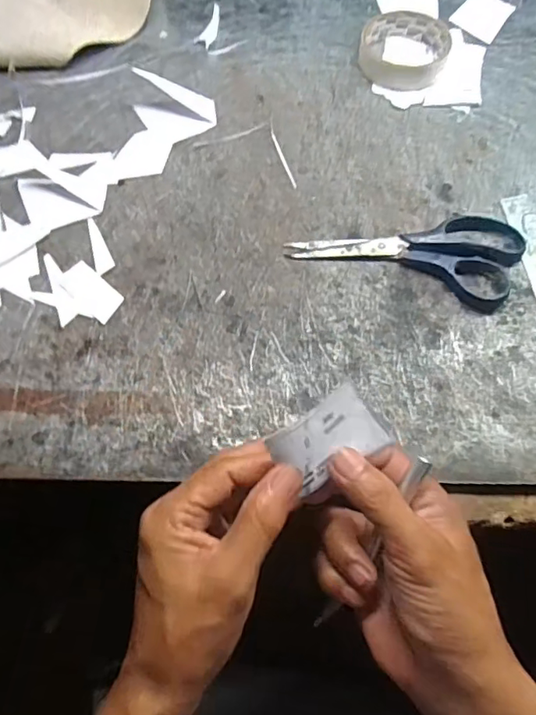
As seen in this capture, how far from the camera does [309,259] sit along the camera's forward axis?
1.377ft

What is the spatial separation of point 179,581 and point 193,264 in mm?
239

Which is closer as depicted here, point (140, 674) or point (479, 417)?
point (140, 674)

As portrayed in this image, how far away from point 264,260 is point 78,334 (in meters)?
0.149

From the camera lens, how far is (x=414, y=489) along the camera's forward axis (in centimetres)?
28.9

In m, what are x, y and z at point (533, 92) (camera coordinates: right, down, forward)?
(0.250, -0.250, 0.507)

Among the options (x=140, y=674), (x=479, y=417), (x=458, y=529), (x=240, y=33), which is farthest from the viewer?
(x=240, y=33)

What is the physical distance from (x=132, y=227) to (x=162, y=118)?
0.393 feet

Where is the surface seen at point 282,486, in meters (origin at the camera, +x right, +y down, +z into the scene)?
(0.007, 0.063, 0.266)

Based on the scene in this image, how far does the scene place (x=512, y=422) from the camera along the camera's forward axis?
362 millimetres

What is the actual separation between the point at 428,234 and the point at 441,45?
221 mm

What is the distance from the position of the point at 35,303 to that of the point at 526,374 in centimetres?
35.4

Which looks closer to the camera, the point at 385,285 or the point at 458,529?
the point at 458,529

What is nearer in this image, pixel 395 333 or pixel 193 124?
pixel 395 333

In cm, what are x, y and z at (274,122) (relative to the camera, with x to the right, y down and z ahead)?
(0.6, -20.7, 47.6)

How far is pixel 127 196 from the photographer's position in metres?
0.443

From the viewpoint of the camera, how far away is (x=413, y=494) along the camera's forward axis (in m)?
0.289

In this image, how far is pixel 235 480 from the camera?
273 millimetres

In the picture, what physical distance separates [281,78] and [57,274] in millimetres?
278

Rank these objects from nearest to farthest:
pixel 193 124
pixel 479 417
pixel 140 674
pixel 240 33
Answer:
pixel 140 674 < pixel 479 417 < pixel 193 124 < pixel 240 33

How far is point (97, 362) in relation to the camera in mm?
380

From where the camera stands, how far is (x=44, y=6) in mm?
521

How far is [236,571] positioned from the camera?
0.820 feet
